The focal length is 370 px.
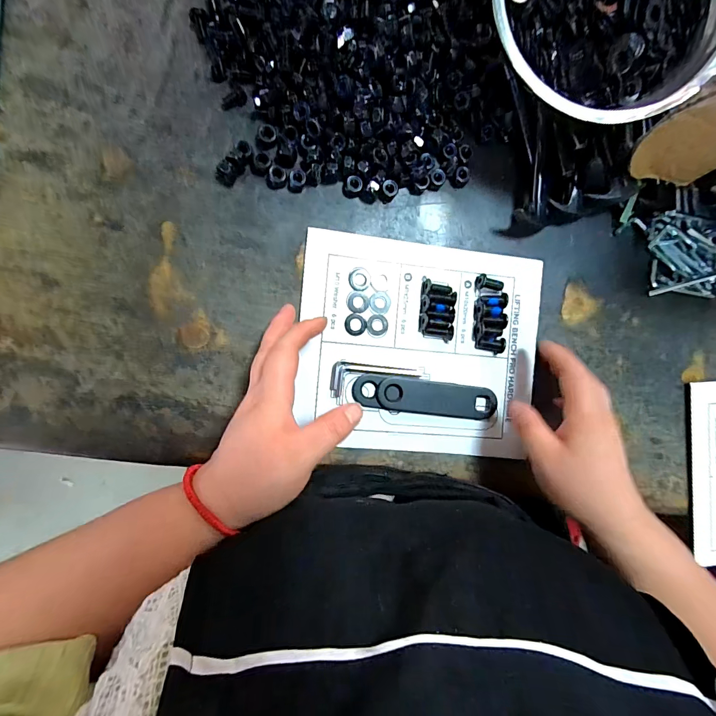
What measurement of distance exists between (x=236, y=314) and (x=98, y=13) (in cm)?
26.7

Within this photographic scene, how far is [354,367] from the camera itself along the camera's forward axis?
1.097 ft

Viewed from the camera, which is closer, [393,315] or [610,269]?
[393,315]

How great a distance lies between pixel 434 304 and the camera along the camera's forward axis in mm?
337

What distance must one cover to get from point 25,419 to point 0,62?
0.927 ft

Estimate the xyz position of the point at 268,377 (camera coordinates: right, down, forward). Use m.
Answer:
(-0.062, 0.014, 0.257)

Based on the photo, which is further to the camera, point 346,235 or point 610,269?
point 610,269

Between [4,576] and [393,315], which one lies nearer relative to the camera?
[4,576]

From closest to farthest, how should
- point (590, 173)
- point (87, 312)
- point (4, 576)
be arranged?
point (4, 576)
point (87, 312)
point (590, 173)

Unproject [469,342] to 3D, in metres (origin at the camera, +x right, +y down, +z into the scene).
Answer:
(0.105, -0.014, 0.352)

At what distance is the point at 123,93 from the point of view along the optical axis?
1.007 feet

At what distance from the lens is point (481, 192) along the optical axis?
35.6 centimetres

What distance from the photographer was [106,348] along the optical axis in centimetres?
30.8

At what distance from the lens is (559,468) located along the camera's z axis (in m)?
0.276

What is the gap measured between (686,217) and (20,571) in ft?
2.021

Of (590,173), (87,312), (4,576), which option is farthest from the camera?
(590,173)

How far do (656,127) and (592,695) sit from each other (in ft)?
1.294

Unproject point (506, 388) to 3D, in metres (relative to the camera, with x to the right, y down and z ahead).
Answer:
(0.142, 0.029, 0.356)

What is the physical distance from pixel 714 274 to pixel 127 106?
56.0 cm

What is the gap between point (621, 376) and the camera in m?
0.381

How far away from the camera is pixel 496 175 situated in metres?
0.358

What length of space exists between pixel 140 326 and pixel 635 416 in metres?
0.482

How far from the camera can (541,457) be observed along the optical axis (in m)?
0.285
